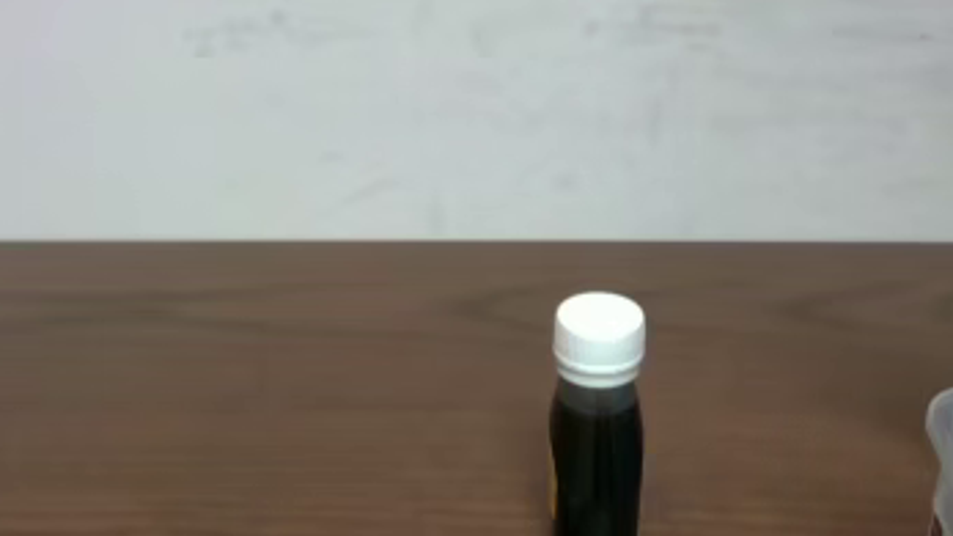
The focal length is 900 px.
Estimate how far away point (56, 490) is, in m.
0.38
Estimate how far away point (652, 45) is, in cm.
55.6
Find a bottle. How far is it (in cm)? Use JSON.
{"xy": [602, 325], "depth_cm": 28.7}
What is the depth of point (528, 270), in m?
0.58
